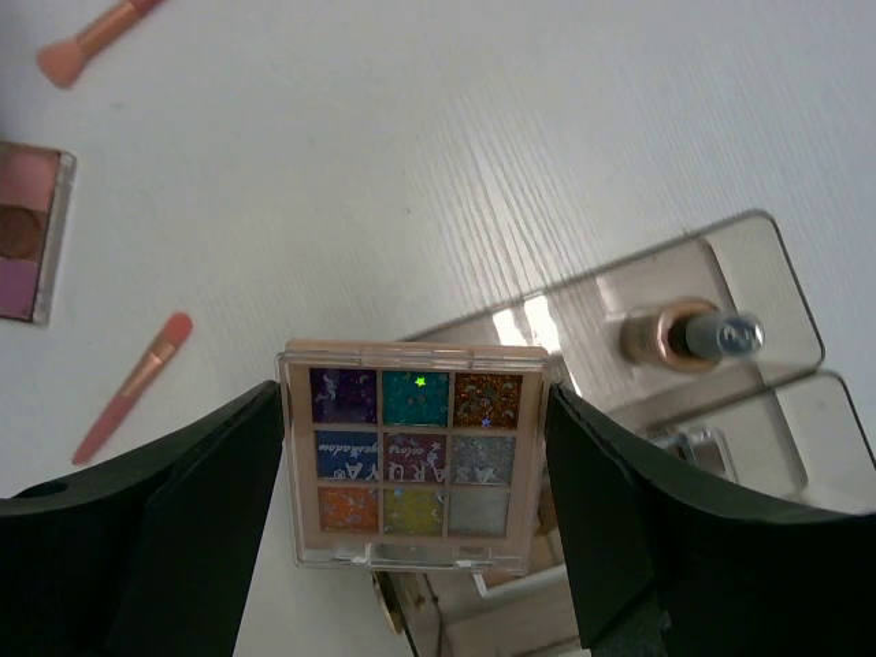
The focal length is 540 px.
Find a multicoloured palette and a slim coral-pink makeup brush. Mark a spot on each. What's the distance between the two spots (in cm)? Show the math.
Multicoloured palette: at (420, 455), depth ≈ 14.9 cm
Slim coral-pink makeup brush: at (62, 60), depth ≈ 31.5 cm
Offset across the image ≈ 29.4 cm
Depth offset = 31.5 - 14.9 = 16.6 cm
Straight-line distance = √(offset across the image² + depth offset²) = √(29.4² + 16.6²) = 33.8 cm
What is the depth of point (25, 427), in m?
0.32
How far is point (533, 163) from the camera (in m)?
0.31
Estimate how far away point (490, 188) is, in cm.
30.8
